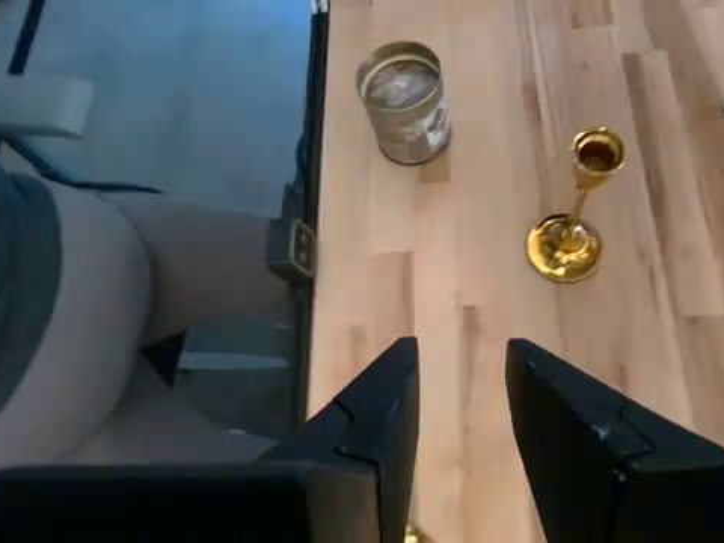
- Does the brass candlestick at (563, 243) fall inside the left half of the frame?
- no
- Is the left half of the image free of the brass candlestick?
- yes
